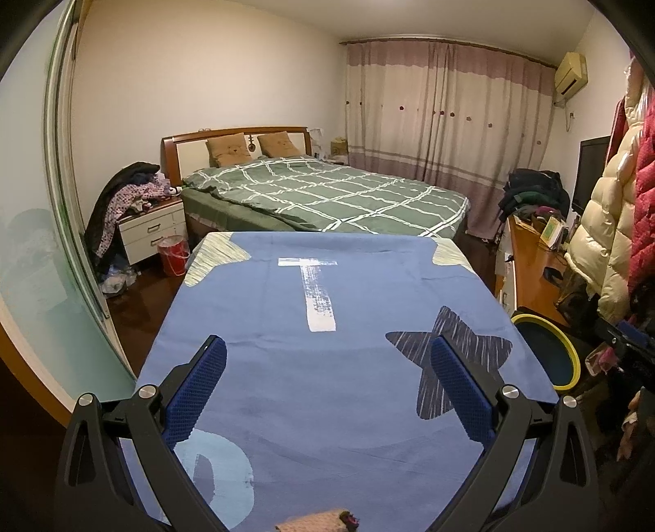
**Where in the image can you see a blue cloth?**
(328,327)

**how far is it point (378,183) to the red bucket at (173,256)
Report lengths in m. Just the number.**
1.75

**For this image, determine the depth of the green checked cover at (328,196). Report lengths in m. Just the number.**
1.60

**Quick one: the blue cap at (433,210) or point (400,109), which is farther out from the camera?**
not in the image

